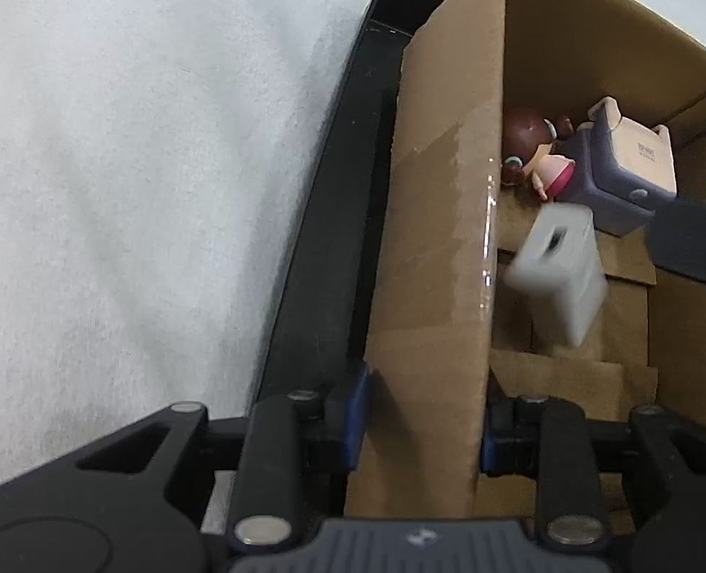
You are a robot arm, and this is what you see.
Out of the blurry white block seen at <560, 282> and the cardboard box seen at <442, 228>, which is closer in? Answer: cardboard box
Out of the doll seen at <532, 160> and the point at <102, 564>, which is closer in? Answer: point at <102, 564>
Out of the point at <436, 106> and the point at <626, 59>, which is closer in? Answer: point at <436, 106>
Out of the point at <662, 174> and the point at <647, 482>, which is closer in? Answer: point at <647, 482>
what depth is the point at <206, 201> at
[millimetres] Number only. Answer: 195
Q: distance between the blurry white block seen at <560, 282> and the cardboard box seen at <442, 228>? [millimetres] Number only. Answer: 67
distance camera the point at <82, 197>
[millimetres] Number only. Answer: 181
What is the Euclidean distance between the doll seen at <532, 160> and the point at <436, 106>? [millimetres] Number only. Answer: 72
